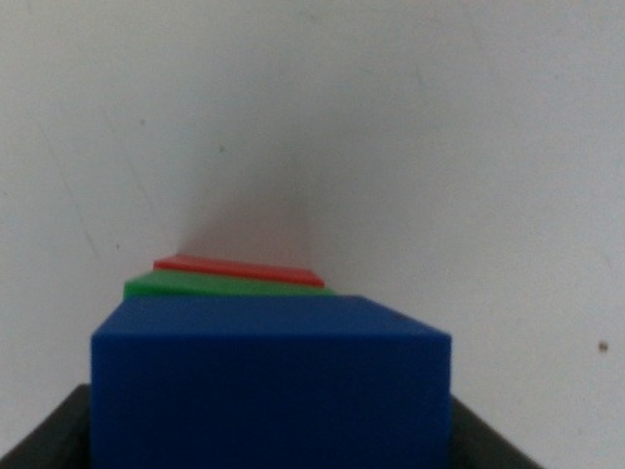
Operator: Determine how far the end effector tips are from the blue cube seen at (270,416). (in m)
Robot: roughly 0.019 m
